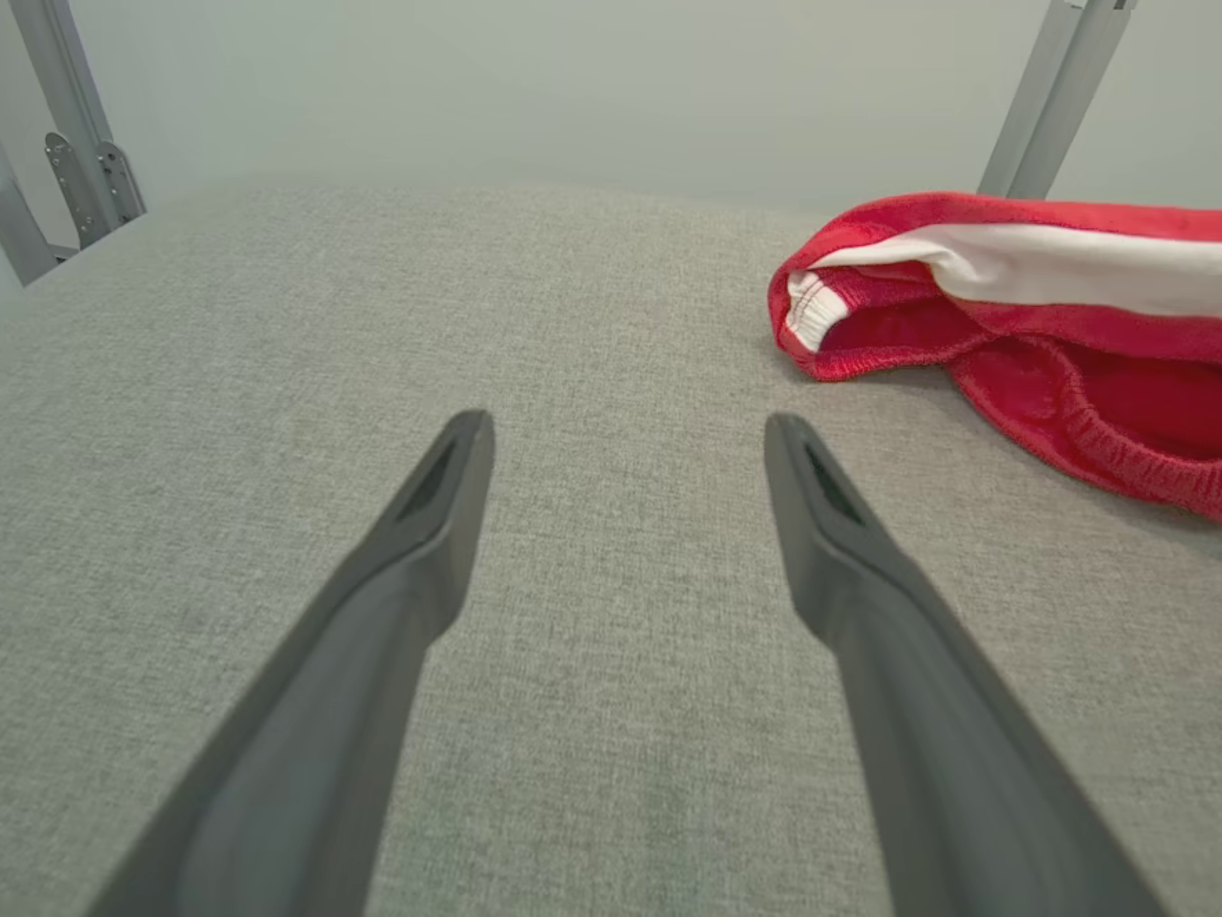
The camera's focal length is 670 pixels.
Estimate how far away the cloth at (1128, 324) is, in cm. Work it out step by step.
Physical span ≈ 9.3 cm
Edges: (1118, 493), (1136, 208)
Span in the image = sqrt((1136 - 1118)^2 + (493 - 208)^2) = 286 px
Depth = focal length * physical span / span in the image = 670 * 9.3 / 286 = 21.8 cm
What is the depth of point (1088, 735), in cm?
16.5
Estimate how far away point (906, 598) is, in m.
0.07
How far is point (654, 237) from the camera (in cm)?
36.5
